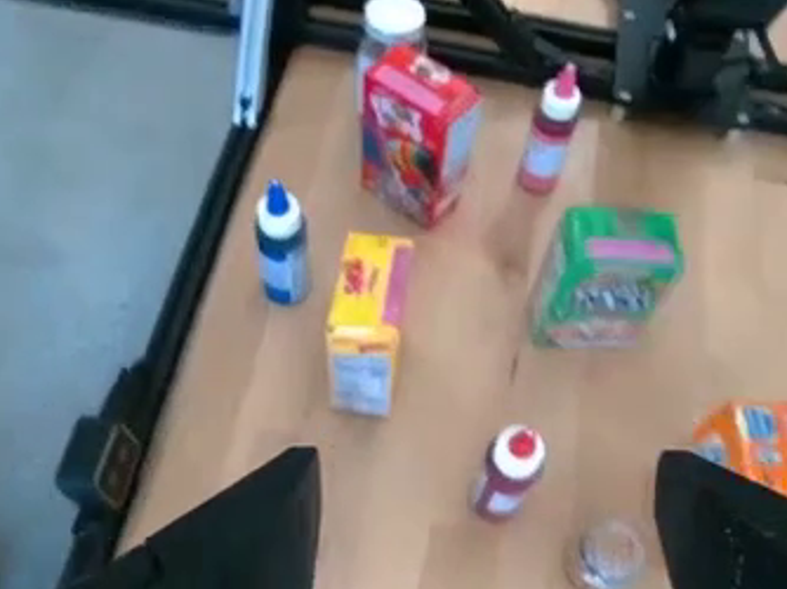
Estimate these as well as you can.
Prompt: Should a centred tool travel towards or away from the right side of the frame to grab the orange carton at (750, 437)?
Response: towards

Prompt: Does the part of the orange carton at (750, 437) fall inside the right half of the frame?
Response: yes

